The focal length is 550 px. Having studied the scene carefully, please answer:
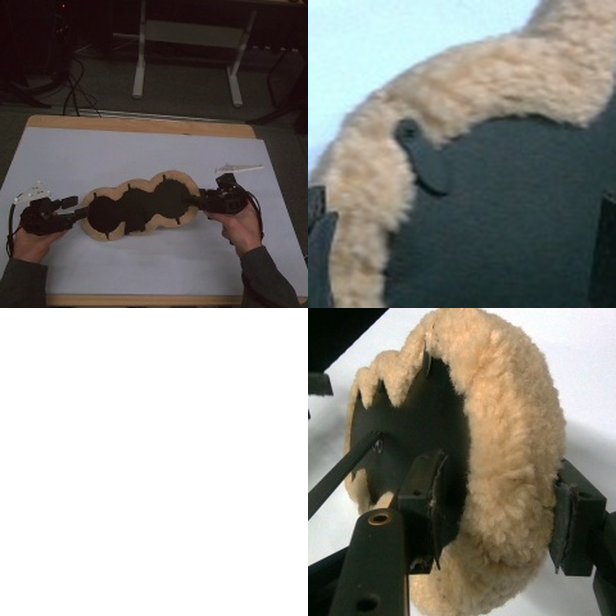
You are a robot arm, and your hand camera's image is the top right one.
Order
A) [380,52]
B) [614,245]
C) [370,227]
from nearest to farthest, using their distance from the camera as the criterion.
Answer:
[614,245]
[370,227]
[380,52]

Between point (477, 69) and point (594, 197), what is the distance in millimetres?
53

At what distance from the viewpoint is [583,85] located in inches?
6.66

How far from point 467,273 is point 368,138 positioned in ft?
0.148

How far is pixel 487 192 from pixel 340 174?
4.1cm

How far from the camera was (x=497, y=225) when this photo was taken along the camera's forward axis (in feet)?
0.504

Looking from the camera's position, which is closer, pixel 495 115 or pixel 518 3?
pixel 495 115

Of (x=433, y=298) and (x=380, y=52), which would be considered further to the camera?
(x=380, y=52)

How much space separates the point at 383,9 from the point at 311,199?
0.953ft

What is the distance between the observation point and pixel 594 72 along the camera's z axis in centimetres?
17.1

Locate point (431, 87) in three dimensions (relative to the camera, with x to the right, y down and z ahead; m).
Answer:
(-0.008, -0.017, 0.150)

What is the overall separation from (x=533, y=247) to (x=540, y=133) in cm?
3.3

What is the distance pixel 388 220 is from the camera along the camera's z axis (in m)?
0.140

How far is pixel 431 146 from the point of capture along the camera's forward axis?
0.485ft

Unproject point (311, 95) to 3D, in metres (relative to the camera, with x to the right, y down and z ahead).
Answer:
(-0.074, -0.028, 0.269)

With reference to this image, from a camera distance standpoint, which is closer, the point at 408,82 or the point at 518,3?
the point at 408,82

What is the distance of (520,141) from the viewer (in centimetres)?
16.0

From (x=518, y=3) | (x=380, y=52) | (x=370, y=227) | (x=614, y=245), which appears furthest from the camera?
(x=518, y=3)

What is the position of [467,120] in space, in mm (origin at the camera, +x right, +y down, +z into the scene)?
(1, -9, 152)

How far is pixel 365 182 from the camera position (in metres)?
0.139

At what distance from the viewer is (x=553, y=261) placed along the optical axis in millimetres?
160

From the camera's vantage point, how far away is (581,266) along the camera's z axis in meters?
0.165
